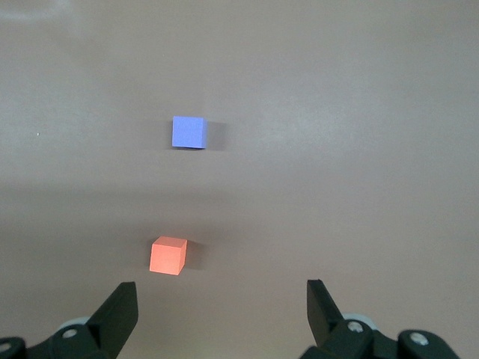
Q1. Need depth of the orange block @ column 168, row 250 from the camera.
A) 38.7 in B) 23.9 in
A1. B

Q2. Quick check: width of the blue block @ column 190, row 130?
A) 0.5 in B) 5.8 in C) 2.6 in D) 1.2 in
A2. C

